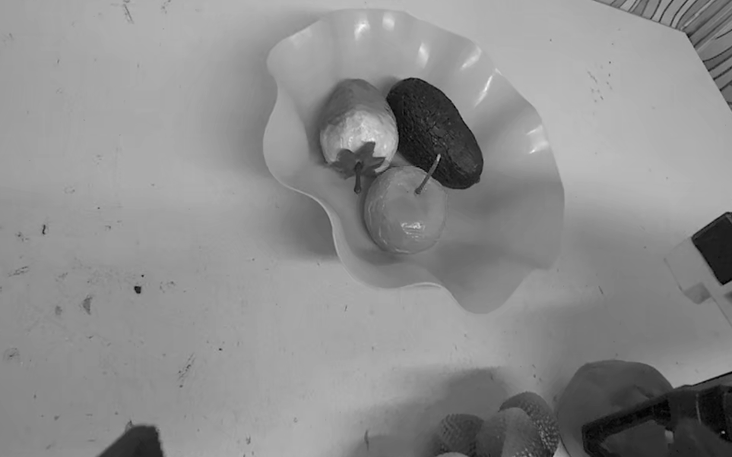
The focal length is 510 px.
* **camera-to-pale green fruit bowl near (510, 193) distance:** 40 centimetres
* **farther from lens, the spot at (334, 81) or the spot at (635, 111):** The spot at (635, 111)
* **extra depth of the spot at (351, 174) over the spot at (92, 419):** 10 centimetres
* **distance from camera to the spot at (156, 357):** 28 centimetres
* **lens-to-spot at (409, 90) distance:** 38 centimetres
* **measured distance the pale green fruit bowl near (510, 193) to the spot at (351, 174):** 13 centimetres
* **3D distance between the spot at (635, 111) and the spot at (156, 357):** 57 centimetres
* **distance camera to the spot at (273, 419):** 29 centimetres
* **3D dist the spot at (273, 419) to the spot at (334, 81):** 22 centimetres
